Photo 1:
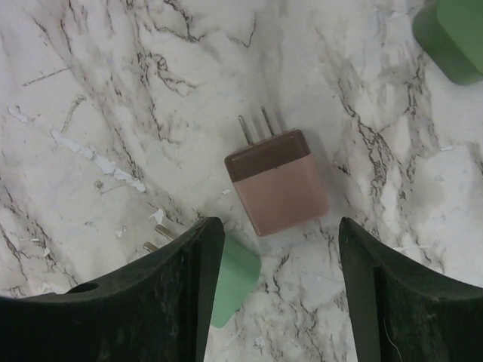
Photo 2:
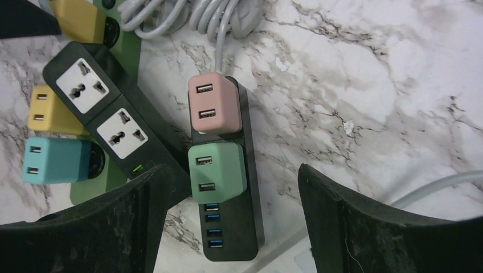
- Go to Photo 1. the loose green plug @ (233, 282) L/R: left
